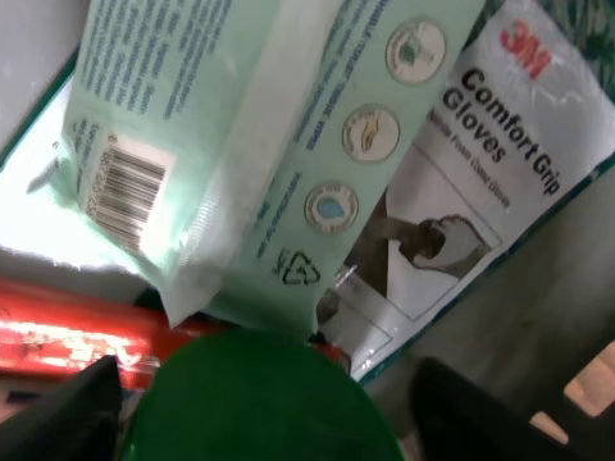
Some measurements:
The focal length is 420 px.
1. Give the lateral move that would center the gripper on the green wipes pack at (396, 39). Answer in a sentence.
I need to move sideways to line up with the green wipes pack at (396, 39), and the move is 2.9 cm right.
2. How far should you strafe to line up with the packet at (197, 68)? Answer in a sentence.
The lateral shift required before the jaws line up with the packet at (197, 68) is 1.3 cm left.
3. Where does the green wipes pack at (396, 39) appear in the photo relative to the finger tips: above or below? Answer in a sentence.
In the photo, the green wipes pack at (396, 39) is above the finger tips.
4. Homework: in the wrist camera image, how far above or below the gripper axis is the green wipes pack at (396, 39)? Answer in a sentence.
In the gripper's frame, the green wipes pack at (396, 39) sits relative to its pointing line, up or down, at 7.0 cm up.
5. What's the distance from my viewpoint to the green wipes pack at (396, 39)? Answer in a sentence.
Seen from the camera, the green wipes pack at (396, 39) lies at a depth of 8.9 cm.
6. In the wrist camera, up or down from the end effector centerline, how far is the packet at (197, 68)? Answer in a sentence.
The up/down offset of the packet at (197, 68) from the tool axis, in the tool frame, is 6.4 cm up.
